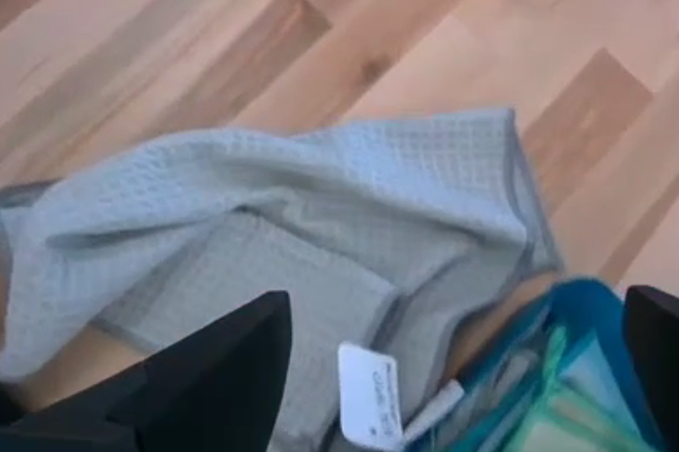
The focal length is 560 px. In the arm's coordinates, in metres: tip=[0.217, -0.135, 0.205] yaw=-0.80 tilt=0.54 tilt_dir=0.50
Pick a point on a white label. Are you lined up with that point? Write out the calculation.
White label: at (369, 367)
Spot straight below the gripper: (368, 312)
Offset right in the image ≈ -0.002 m
Offset up in the image ≈ -0.026 m
Image right, in the arm's axes = (cos(yaw), sin(yaw)) = (cos(-0.80), sin(-0.80)) = (0.697, -0.717)
Image up, in the arm's axes = (-sin(yaw), cos(yaw)) = (0.717, 0.697)
Move = offset right × image right + offset up × image up = -0.002 × (0.697, -0.717) + (-0.026) × (0.717, 0.697) = (-0.020, -0.017) m
Goal = tip + move = (0.217, -0.135) + (-0.020, -0.017) = (0.197, -0.152) m
Distance to move = √((-0.020)² + (-0.017)²) = 0.026 m
Lined up (within 0.02 m)? 0.026 ≥ 0.02, so no
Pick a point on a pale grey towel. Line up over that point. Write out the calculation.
Pale grey towel: at (372, 216)
Spot straight below the gripper: (368, 312)
Offset right in the image ≈ 0.003 m
Offset up in the image ≈ 0.053 m
Image right, in the arm's axes = (cos(yaw), sin(yaw)) = (cos(-0.80), sin(-0.80)) = (0.697, -0.717)
Image up, in the arm's axes = (-sin(yaw), cos(yaw)) = (0.717, 0.697)
Move = offset right × image right + offset up × image up = 0.003 × (0.697, -0.717) + 0.053 × (0.717, 0.697) = (0.040, 0.035) m
Goal = tip + move = (0.217, -0.135) + (0.040, 0.035) = (0.257, -0.100) m
Distance to move = √(0.040² + 0.035²) = 0.053 m
Lined up before moving (within 0.02 m)? 0.053 ≥ 0.02, so no
